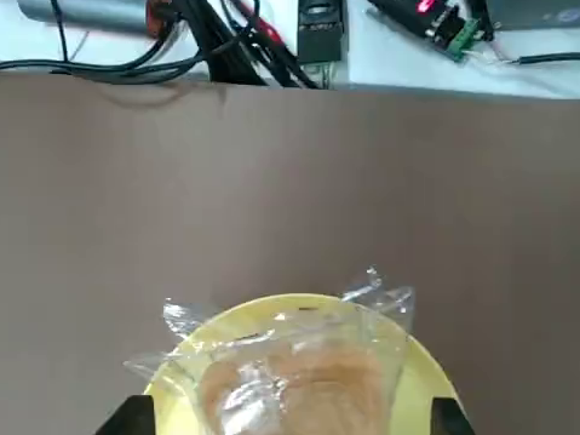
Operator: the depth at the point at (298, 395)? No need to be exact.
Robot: The camera sees the point at (298, 395) at a depth of 198 mm.
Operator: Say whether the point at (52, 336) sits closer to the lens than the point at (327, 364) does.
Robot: no
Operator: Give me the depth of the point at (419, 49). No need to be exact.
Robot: The depth at the point at (419, 49) is 359 mm.
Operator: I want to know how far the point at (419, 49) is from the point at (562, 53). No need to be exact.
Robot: As the crow flies, the point at (419, 49) to the point at (562, 53) is 104 mm.
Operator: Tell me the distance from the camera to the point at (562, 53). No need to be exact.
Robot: The estimated depth of the point at (562, 53) from the camera is 340 mm.
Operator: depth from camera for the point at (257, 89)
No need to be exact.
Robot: Seen from the camera, the point at (257, 89) lies at a depth of 341 mm.
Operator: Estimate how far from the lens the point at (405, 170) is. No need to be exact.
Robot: Seen from the camera, the point at (405, 170) lies at a depth of 313 mm.
